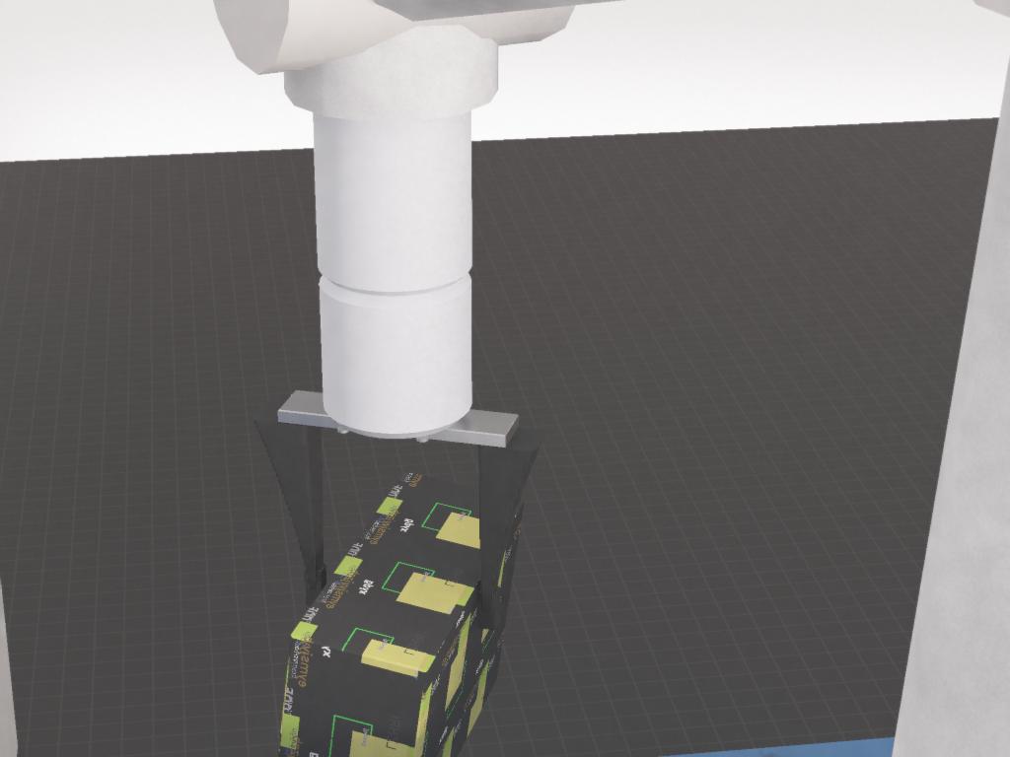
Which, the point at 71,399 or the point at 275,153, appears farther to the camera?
the point at 275,153

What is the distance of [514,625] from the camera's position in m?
2.86

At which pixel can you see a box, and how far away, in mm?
(398, 634), 910 mm

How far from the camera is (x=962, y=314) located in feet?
12.63

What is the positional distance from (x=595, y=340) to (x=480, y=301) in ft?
0.87

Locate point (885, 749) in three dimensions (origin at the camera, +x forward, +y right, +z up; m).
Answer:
(0.869, 0.148, -0.144)

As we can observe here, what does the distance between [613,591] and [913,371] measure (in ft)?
2.97

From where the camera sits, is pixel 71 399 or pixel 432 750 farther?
pixel 71 399

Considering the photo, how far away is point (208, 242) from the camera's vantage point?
4.19 metres

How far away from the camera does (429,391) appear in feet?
2.96

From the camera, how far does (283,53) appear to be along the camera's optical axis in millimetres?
816

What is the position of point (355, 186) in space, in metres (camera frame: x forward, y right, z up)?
(0.867, -0.058, 0.074)

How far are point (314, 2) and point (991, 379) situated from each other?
0.39m

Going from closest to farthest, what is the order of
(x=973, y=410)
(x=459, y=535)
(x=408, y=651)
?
(x=973, y=410) < (x=408, y=651) < (x=459, y=535)

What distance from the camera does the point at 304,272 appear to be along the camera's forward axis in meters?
4.04

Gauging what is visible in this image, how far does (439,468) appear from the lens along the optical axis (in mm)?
3287

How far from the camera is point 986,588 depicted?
0.49 meters

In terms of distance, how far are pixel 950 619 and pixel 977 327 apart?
0.230 ft
